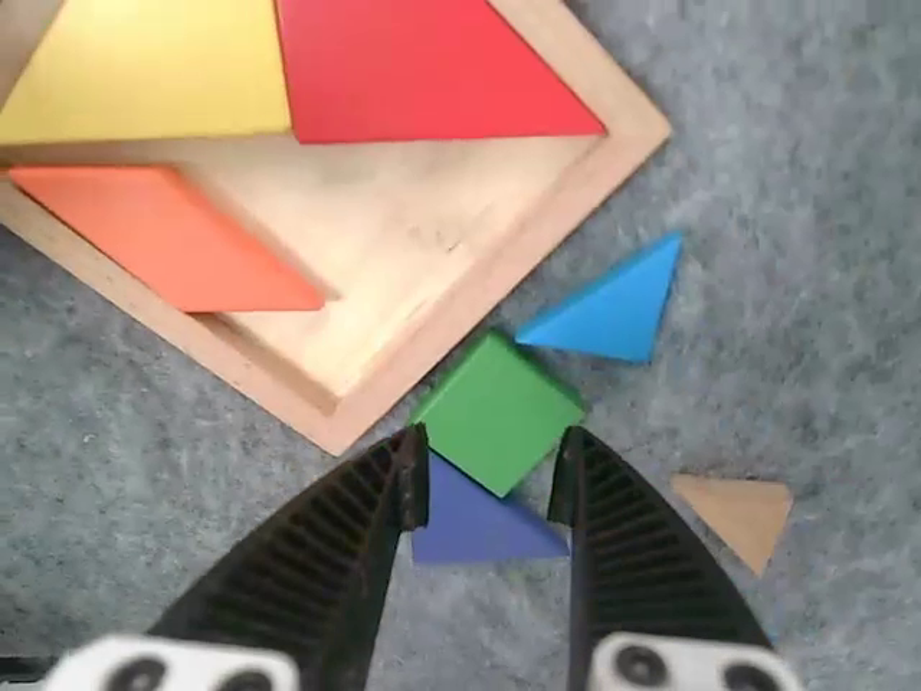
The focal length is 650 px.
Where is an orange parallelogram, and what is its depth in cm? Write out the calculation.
Location: (166, 238)
Edges: (137, 278), (203, 190)
Apparent span = √((203 − 137)² + (278 − 190)²) = 110 px
Actual span ≈ 2.9 cm
Depth = focal length × actual span ÷ apparent span = 650 × 2.9 ÷ 110 = 17.1 cm
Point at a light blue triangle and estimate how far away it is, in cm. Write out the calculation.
Location: (610, 308)
Edges: (595, 281), (645, 360)
Apparent span = √((645 − 595)² + (360 − 281)²) = 93 px
Actual span ≈ 2.5 cm
Depth = focal length × actual span ÷ apparent span = 650 × 2.5 ÷ 93 = 17.5 cm
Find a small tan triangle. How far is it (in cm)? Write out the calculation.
Location: (741, 513)
Edges: (711, 530), (761, 481)
Apparent span = √((761 − 711)² + (530 − 481)²) = 70 px
Actual span ≈ 2.2 cm
Depth = focal length × actual span ÷ apparent span = 650 × 2.2 ÷ 70 = 20.4 cm
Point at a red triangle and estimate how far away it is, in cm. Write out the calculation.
Location: (419, 65)
Edges: (285, 72), (547, 64)
Apparent span = √((547 − 285)² + (72 − 64)²) = 262 px
Actual span ≈ 5.7 cm
Depth = focal length × actual span ÷ apparent span = 650 × 5.7 ÷ 262 = 14.1 cm
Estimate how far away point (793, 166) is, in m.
0.161
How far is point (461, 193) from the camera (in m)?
0.163
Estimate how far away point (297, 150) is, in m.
0.159
